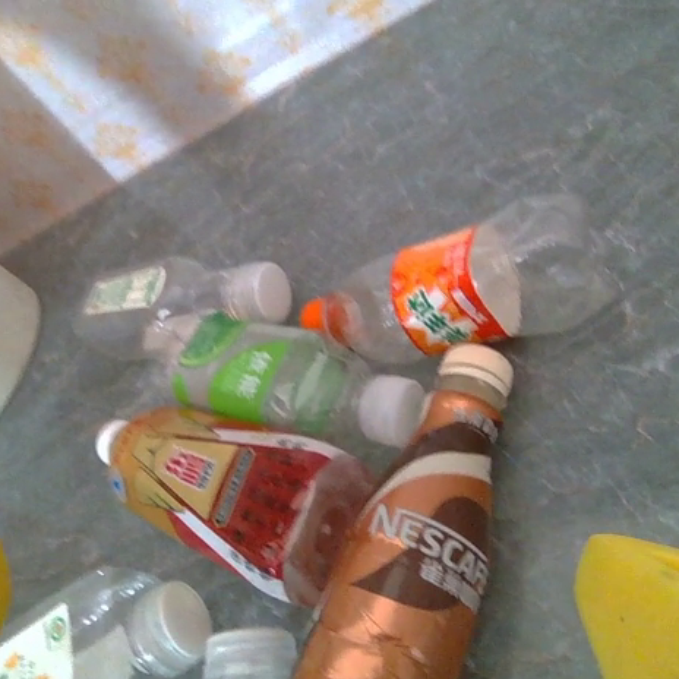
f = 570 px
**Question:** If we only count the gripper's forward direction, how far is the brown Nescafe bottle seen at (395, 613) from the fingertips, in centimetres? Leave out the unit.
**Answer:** 6.7

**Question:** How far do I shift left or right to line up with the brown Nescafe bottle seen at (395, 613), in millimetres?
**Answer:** 36 right

